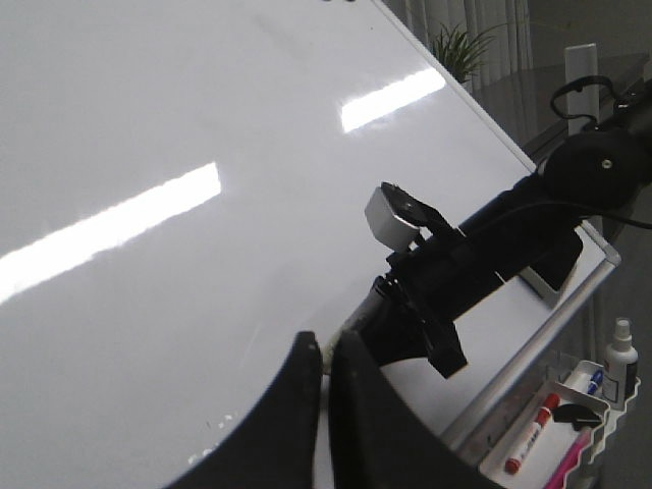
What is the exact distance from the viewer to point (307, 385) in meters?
0.087

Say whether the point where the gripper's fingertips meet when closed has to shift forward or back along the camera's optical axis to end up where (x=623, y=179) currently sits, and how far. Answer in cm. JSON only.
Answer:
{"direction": "forward", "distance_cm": 20.6}

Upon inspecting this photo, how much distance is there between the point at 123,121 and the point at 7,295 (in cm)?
19.1

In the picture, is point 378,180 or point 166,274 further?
point 378,180

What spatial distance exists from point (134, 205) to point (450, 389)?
343mm

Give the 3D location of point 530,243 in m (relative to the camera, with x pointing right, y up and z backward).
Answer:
(0.146, -0.014, -0.363)

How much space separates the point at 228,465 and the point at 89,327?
0.358 metres

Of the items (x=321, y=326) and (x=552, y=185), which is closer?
(x=552, y=185)

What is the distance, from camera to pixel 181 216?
1.500ft

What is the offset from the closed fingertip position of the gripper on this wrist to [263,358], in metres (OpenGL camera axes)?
(-0.053, -0.080, -0.308)

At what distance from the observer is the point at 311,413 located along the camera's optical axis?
7.9 cm

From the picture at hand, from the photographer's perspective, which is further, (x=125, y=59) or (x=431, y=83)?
(x=431, y=83)

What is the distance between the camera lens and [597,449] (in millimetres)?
614

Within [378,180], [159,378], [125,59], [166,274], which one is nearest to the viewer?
[159,378]

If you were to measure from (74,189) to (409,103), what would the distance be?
447 millimetres

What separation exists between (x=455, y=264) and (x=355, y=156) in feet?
0.875

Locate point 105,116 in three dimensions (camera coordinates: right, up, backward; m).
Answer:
(-0.206, 0.100, -0.472)

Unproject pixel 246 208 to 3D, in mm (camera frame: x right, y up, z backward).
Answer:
(-79, 16, -494)

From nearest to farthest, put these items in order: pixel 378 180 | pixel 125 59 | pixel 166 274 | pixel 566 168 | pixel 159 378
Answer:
pixel 566 168
pixel 159 378
pixel 166 274
pixel 125 59
pixel 378 180

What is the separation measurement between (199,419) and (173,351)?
0.179ft

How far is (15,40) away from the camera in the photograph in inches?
18.53

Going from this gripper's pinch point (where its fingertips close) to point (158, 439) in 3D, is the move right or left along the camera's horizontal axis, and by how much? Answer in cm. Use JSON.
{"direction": "left", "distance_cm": 11.9}

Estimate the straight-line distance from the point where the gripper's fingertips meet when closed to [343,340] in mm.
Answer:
14

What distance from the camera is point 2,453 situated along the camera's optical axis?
1.053 feet

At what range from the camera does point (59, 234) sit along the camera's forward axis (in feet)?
1.315

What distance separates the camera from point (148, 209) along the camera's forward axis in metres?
0.446

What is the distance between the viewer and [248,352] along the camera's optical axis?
421 mm
